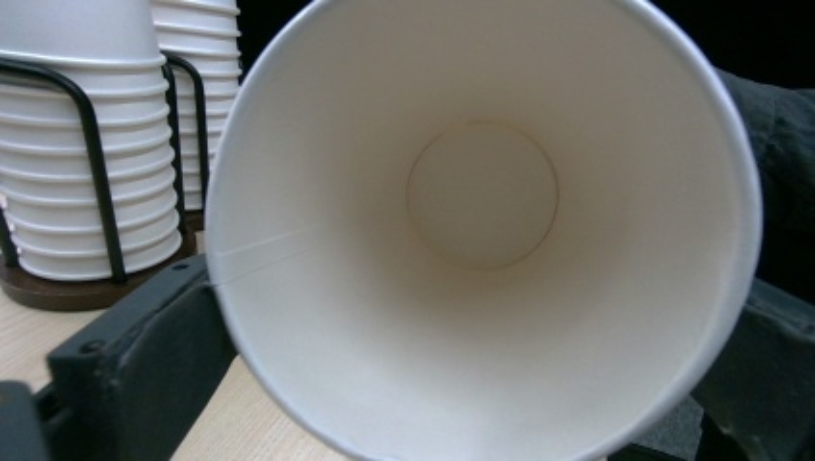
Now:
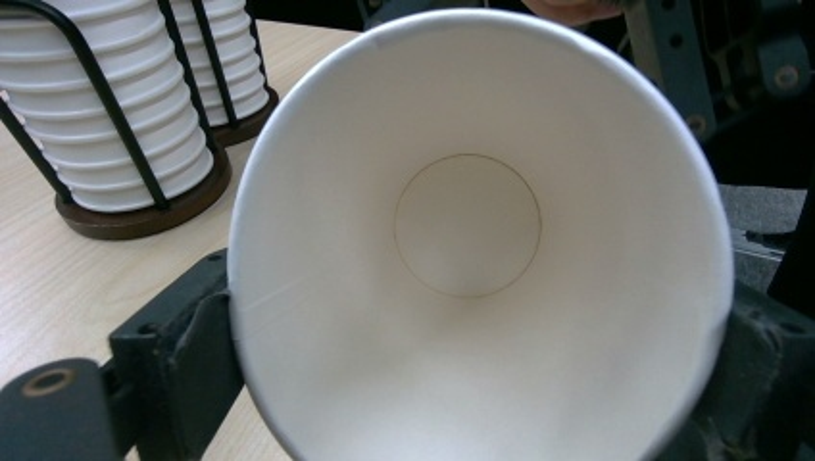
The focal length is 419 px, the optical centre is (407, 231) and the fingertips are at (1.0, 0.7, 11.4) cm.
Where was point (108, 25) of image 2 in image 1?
[118, 106]
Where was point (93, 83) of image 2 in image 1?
[88, 152]
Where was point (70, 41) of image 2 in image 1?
[79, 112]
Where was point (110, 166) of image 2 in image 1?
[77, 232]
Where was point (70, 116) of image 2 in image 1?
[52, 179]
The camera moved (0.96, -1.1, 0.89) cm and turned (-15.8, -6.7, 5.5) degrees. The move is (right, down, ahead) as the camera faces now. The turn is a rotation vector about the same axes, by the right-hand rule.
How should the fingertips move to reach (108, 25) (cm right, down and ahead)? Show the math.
Match in image 1: (118, 106)
Lens distortion: small
Corrected for the turn = (118, 106) rotated by (15.8, 6.7, -5.5) degrees = (141, 10)
Disparity in x = 141 − 108 = 33 px
Pixels from centre = 141 − 407 = -266 px
Depth = (focal length × move right − pixels from centre × move ahead) ÷ disparity = (419 × 0.96 − (-266) × 0.89) ÷ 33 = (402.24 − (-236.74)) ÷ 33 = 638.98 ÷ 33 = 19.4 cm
Right of the camera ≈ -14.0 cm
Down from the camera ≈ -9.6 cm
Offset = (right, down, depth) − fingertips = (-14.0, -9.6, 19.4) − (1.0, 0.7, 11.4) = (-15.0, -10.3, 8.0) cm
Between the fingers? no
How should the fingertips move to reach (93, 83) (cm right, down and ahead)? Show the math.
Match in image 1: (88, 152)
Lens distortion: small
Corrected for the turn = (88, 152) rotated by (15.8, 6.7, -5.5) degrees = (126, 65)
Disparity in x = 126 − 93 = 33 px
Pixels from centre = 126 − 407 = -281 px
Depth = (focal length × move right − pixels from centre × move ahead) ÷ disparity = (419 × 0.96 − (-281) × 0.89) ÷ 33 = (402.24 − (-250.09)) ÷ 33 = 652.33 ÷ 33 = 19.8 cm
Right of the camera ≈ -15.1 cm
Down from the camera ≈ -7.1 cm
Offset = (right, down, depth) − fingertips = (-15.1, -7.1, 19.8) − (1.0, 0.7, 11.4) = (-16.1, -7.8, 8.4) cm
Between the fingers? no
